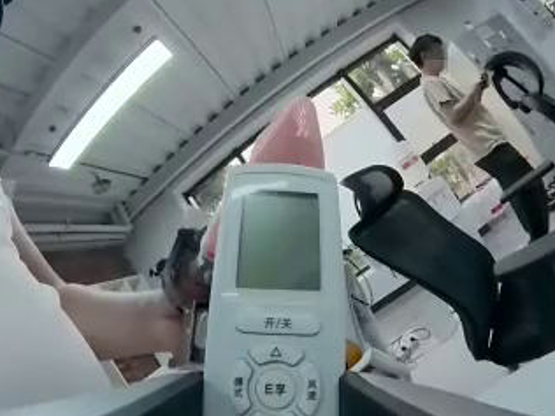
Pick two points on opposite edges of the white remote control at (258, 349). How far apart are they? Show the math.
True size ≈ 5.0 cm
Endpoints: (206, 346), (344, 356)
Apparent size = √((344 - 206)² + (356 - 346)²) = 138 px
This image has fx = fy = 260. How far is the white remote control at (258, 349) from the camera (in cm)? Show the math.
Depth = focal length × true size / apparent size = 260 × 5.0 / 138 = 9.4 cm
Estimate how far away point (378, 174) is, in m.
0.998
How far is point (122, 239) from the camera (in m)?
3.514
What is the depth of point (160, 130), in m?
2.736
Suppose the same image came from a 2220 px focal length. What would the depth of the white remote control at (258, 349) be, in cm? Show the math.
Depth = focal length × true size / apparent size = 2220 × 5.0 / 138 = 80.4 cm
